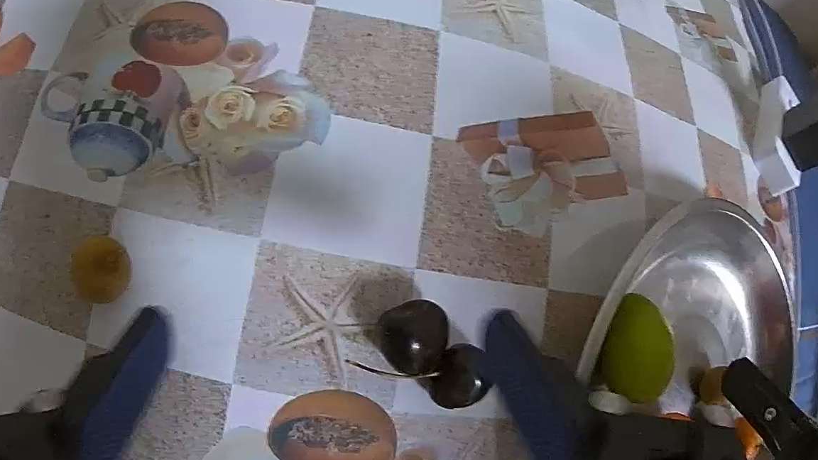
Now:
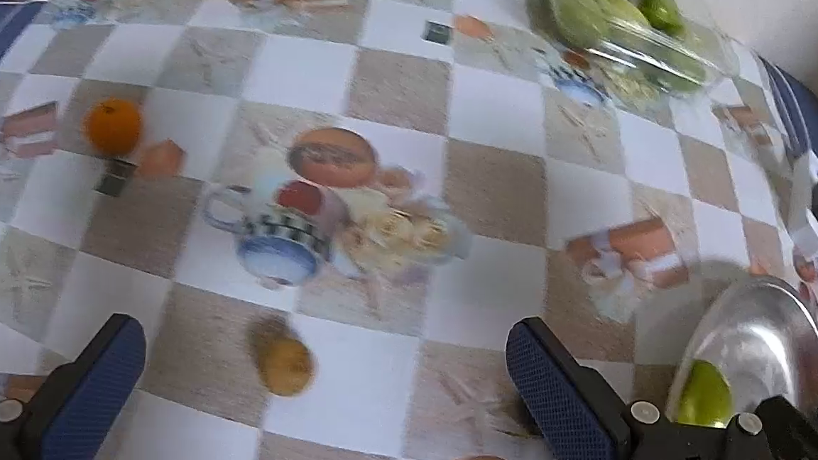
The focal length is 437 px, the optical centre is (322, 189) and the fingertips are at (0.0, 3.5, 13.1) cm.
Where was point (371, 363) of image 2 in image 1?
[198, 265]
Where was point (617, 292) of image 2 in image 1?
[527, 197]
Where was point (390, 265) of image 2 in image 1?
[228, 150]
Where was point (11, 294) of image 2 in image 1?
out of view
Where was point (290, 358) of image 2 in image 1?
[99, 256]
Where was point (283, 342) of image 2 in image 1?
[100, 240]
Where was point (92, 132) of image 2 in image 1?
out of view
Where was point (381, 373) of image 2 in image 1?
[210, 278]
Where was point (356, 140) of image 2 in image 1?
[207, 13]
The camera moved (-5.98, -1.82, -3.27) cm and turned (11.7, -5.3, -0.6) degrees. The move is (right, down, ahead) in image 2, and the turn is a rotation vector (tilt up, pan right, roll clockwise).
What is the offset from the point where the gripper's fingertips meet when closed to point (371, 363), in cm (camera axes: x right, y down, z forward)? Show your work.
Same point in image 1: (198, 265)
Lens distortion: small
With the camera's turn undone = (198, 265) rotated by (-11.7, 5.3, 0.6) degrees = (234, 358)
Shift in x = 234 - 371 = -137 px
Pixels from centre = 234 - 322 = -88 px
Depth = (focal length * move right - pixels from centre * move ahead) / shift = (437 * (-5.98) - (-88) * (-3.27)) / (-137) = (-2613.26 - 287.76) / (-137) = -2901.02 / (-137) = 21.2 cm
Right of the camera ~ 2.5 cm
Down from the camera ~ 9.0 cm
From the fingertips = (right, down, depth) - fingertips = (2.5, 9.0, 21.2) - (0.0, 3.5, 13.1) = (2.5, 5.5, 8.1) cm
Between the fingers? no
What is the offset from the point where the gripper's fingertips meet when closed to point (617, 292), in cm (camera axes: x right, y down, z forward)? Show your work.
Same point in image 1: (527, 197)
Lens distortion: too large to triangulate
Depth by eye ~ 21.1 cm
Right of the camera ~ 17.5 cm
Down from the camera ~ 6.1 cm
From the fingertips = (right, down, depth) - fingertips = (17.5, 6.1, 21.1) - (0.0, 3.5, 13.1) = (17.5, 2.6, 8.0) cm
Between the fingers? no
